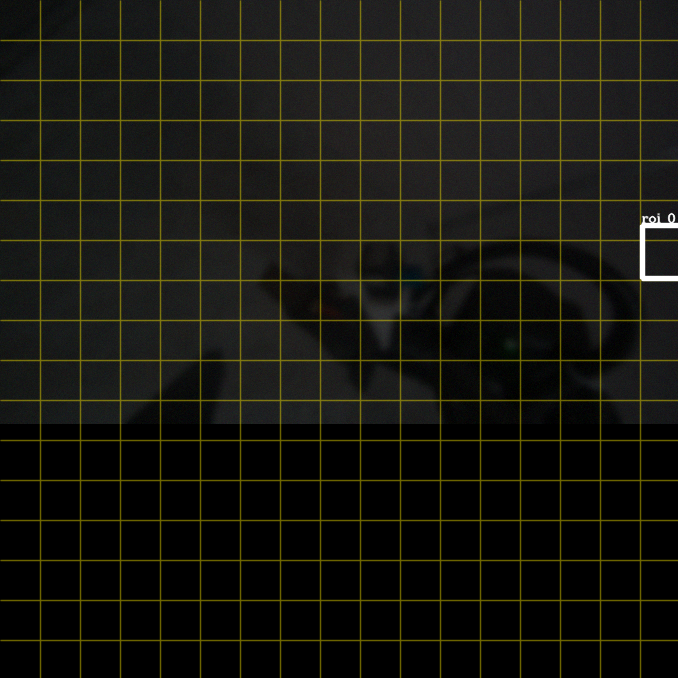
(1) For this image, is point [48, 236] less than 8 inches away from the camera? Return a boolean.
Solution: false
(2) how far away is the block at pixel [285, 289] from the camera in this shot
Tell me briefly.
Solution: Depth: 10.3 inches.
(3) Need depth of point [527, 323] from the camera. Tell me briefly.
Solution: The depth is 6.0 inches.
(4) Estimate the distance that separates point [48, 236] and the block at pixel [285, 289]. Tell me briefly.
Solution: Looks like 12.3 inches.
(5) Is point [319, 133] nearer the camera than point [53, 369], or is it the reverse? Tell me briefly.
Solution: Point [53, 369] sits closer.
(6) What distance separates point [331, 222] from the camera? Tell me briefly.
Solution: About 25.3 inches.
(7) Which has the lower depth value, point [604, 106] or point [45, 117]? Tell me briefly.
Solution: Looks like point [45, 117].
